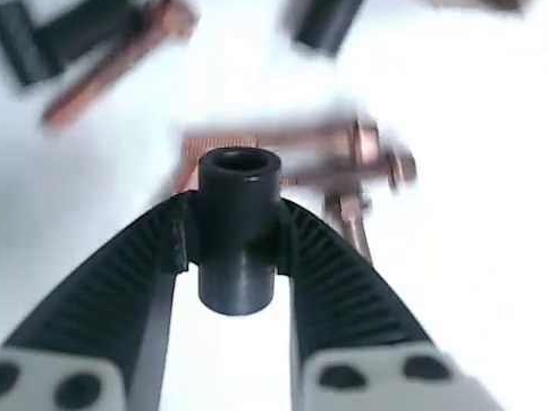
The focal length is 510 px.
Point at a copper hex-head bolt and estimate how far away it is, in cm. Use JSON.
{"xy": [170, 16], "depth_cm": 18.1}
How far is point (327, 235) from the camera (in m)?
0.12
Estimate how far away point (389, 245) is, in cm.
22.0
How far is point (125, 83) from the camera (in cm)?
19.9
